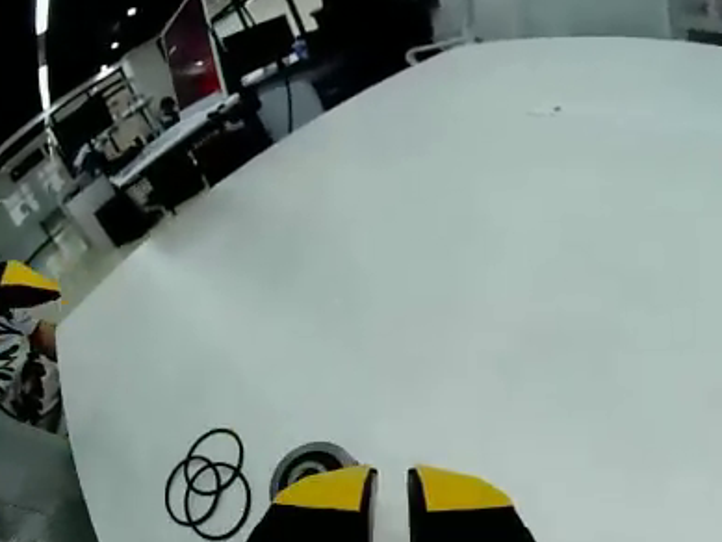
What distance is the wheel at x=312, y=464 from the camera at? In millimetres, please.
~152 millimetres
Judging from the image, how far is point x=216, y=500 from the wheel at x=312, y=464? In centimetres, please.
~7.2 centimetres
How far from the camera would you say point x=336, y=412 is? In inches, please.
~7.7 inches
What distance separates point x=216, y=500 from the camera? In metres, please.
~0.173 metres
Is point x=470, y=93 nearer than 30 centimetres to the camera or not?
No
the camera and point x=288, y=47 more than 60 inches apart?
Yes
